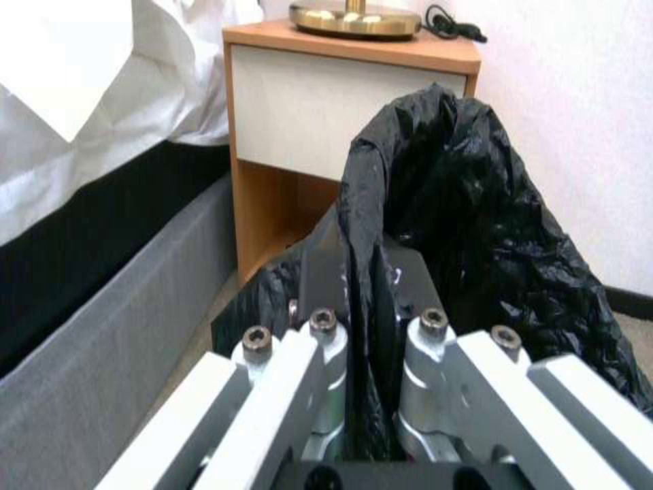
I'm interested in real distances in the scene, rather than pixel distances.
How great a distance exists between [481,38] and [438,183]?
48.2cm

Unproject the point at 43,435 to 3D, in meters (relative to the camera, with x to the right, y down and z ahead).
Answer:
(-0.318, 0.163, 0.373)

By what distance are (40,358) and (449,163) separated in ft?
1.50

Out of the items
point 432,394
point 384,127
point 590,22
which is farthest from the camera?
point 590,22

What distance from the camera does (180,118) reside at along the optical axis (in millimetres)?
442

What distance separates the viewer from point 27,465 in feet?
1.18

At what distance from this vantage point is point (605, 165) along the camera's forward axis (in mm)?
656

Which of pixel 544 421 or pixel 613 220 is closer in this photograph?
pixel 544 421

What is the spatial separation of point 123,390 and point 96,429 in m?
0.05

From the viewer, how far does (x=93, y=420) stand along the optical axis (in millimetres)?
443

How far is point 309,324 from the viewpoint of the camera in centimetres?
9.2

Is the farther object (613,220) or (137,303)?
(613,220)

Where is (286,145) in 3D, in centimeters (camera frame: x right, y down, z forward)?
(-5.7, -10.7, 48.9)

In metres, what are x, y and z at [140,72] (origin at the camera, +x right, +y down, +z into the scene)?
(-0.217, -0.151, 0.390)

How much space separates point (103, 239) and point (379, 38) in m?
0.44

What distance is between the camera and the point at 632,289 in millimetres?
727

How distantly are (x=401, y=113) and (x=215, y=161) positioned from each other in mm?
630

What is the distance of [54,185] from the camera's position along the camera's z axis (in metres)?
0.34

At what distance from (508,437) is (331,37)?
450 millimetres

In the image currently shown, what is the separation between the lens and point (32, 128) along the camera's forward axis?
30.0cm

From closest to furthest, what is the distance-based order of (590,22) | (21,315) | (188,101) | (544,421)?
1. (544,421)
2. (21,315)
3. (188,101)
4. (590,22)

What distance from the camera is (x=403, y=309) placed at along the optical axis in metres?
0.10

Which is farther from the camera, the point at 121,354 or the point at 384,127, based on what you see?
the point at 121,354
